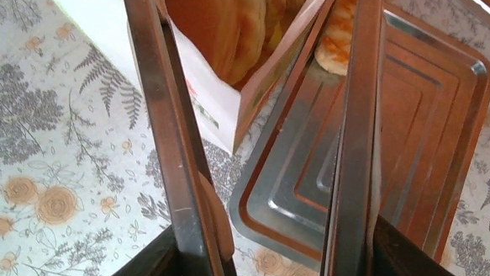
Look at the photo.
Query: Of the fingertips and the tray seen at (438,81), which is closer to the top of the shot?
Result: the tray seen at (438,81)
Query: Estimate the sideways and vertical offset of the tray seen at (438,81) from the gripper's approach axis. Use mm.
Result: right: 226, then down: 89
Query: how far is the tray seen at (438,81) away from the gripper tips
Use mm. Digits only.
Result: 422
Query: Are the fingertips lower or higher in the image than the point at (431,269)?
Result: higher
